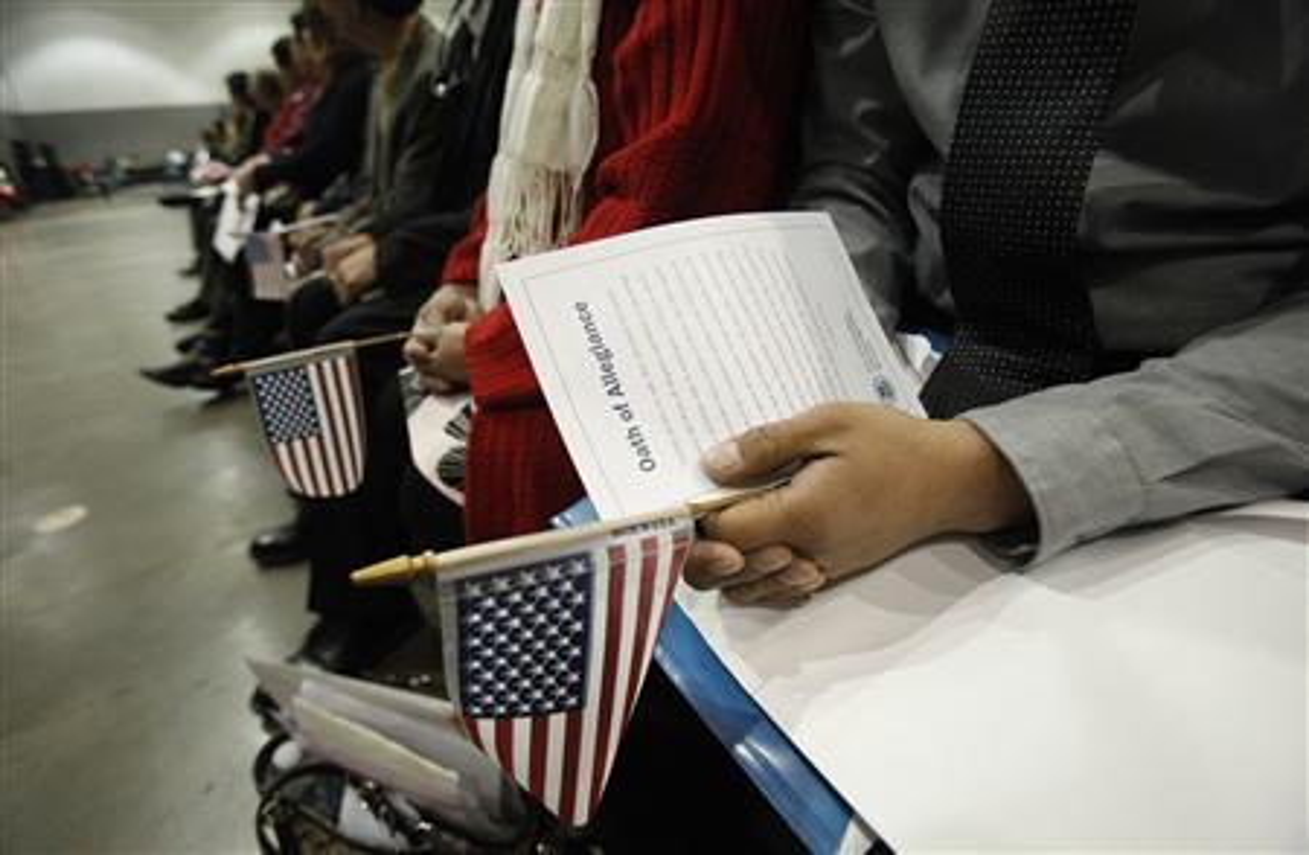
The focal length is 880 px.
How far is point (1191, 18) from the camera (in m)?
0.490
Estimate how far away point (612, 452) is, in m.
0.450
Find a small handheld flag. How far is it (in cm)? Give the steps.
Pixel: (559, 652)
Endpoints: (510, 775), (609, 530)
Size in pixels = √((609 - 510)² + (775 - 530)²) = 264 px
Physical size ≈ 12.2 cm
Distance from the camera = focal length × physical size / size in pixels = 880 × 12.2 / 264 = 40.7 cm
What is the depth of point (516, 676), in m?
0.405
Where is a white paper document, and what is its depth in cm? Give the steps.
Pixel: (696, 344)
Endpoints: (539, 376), (871, 309)
Size in pixels = √((871 - 539)² + (376 - 309)²) = 339 px
Physical size ≈ 19.2 cm
Distance from the camera = focal length × physical size / size in pixels = 880 × 19.2 / 339 = 49.8 cm
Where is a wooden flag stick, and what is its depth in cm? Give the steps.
Pixel: (542, 542)
Endpoints: (350, 577), (786, 478)
Size in pixels = √((786 - 350)² + (577 - 478)²) = 447 px
Physical size ≈ 18.3 cm
Distance from the camera = focal length × physical size / size in pixels = 880 × 18.3 / 447 = 36.0 cm
